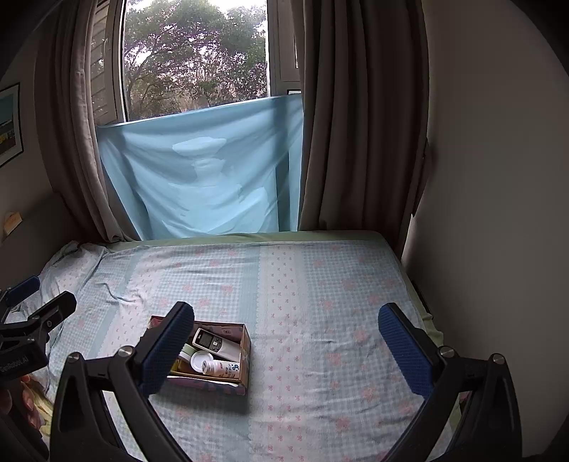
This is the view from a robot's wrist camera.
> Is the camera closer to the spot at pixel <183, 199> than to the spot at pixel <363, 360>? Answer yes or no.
No.
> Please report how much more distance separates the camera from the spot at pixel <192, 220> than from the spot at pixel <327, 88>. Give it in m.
0.63
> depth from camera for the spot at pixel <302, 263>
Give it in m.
0.93
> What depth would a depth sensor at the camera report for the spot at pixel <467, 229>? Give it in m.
0.63
